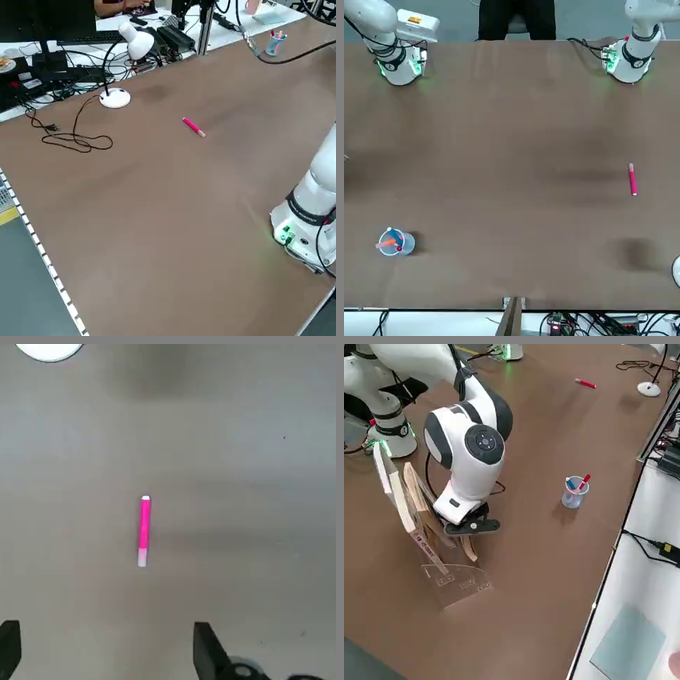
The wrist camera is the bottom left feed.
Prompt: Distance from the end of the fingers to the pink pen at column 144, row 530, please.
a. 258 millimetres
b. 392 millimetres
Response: b.

